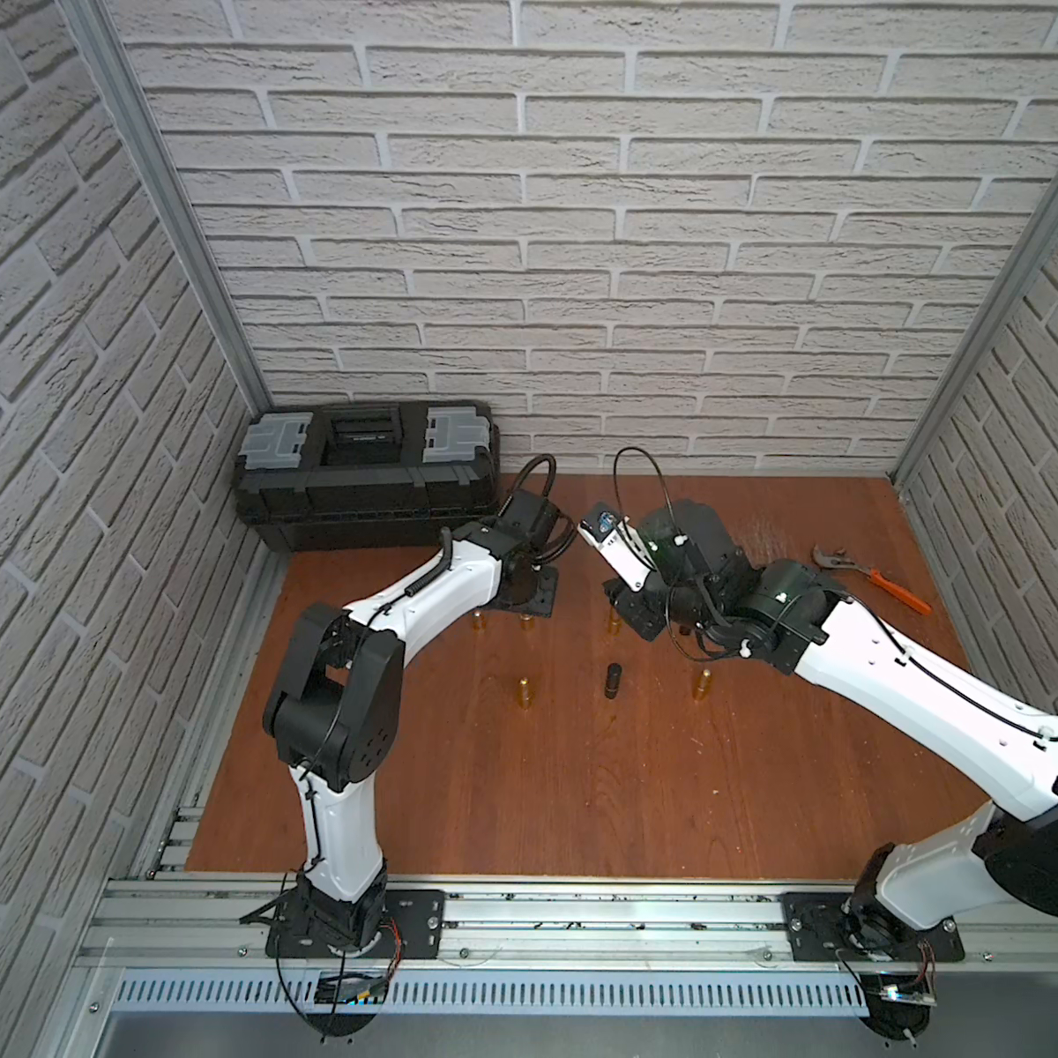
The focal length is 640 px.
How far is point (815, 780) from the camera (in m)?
0.872
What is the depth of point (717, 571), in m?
0.535
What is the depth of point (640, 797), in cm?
85.3
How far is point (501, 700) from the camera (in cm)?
93.8
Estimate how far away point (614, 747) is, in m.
0.898
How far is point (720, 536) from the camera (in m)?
0.540
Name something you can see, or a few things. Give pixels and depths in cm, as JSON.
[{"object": "black plastic toolbox", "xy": [373, 473], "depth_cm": 98.3}]
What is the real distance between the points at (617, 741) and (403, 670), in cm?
47.8
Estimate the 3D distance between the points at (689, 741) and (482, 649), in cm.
33.9
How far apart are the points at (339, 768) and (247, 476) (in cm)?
63.4
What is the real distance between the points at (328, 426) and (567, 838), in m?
0.707
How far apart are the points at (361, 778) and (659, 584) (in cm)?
31.4
